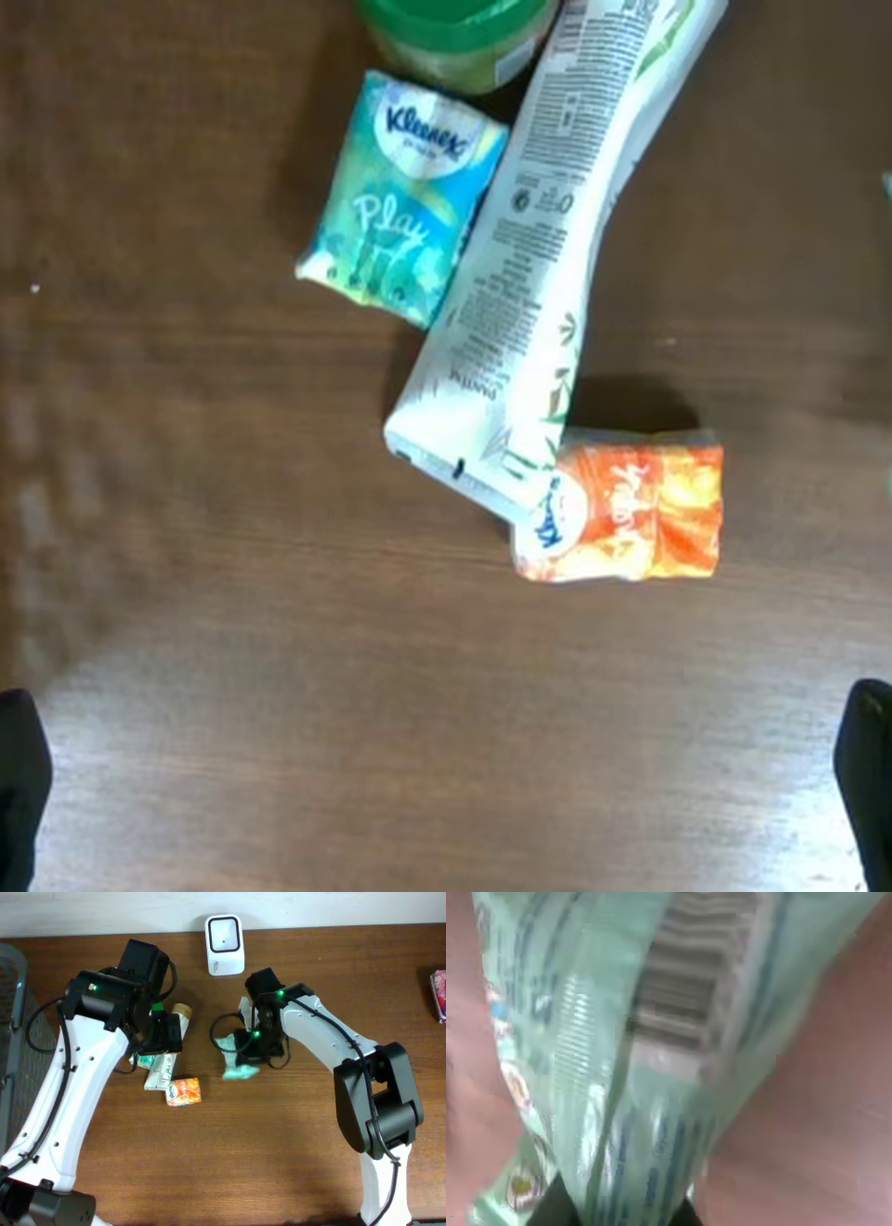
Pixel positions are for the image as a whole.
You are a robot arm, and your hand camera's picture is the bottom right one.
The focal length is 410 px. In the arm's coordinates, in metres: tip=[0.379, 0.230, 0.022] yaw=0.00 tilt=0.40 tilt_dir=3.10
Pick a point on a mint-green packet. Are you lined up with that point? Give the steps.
Mint-green packet: pixel (628, 1052)
Spot straight below the gripper: (651, 1120)
Error right in the picture ≈ 0.008 m (measured in the arm's xy plane; from this camera angle, the point appears left of the landing spot)
Error up in the picture ≈ 0.041 m
Picture right, in the arm's axes = (cos(yaw), sin(yaw)) = (cos(0.00), sin(0.00)) = (1.000, 0.000)
Picture up, in the arm's axes = (-sin(yaw), cos(yaw)) = (0.000, 1.000)
Move = error right * picture right + error up * picture up = 0.008 * (1.000, 0.000) + 0.041 * (0.000, 1.000) = (0.008, 0.041) m
Goal = tip + move = (0.379, 0.230) + (0.008, 0.041) = (0.387, 0.271) m
Length of the move = sqrt(0.008^2 + 0.041^2) = 0.042 m
Lined up (within 0.02 m)? 0.042 >= 0.02, so no
